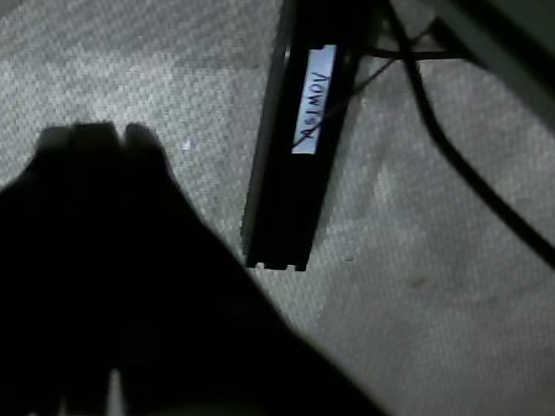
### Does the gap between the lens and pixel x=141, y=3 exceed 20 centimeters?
Yep.

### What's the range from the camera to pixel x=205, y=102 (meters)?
Looks like 0.353 meters.

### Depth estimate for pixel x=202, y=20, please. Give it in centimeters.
The camera is 33.0 centimeters from pixel x=202, y=20.

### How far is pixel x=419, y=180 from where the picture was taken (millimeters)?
It's roughly 408 millimeters from the lens.

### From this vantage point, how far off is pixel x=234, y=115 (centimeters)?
It's roughly 35.9 centimeters from the lens.

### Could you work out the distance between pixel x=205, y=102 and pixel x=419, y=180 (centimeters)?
Just about 13.2 centimeters.

